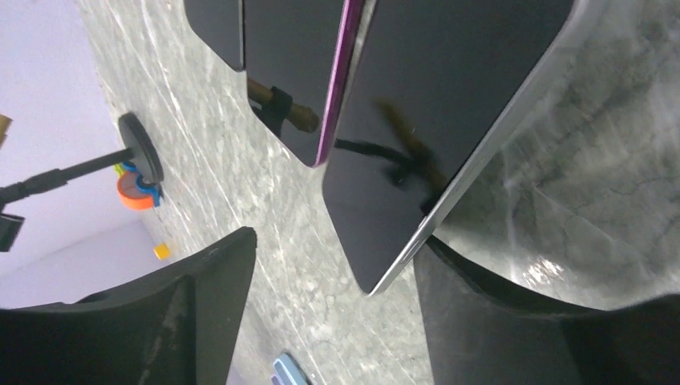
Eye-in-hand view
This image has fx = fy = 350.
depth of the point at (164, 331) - 0.078 m
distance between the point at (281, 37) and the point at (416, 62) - 0.087 m
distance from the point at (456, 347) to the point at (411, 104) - 0.074 m
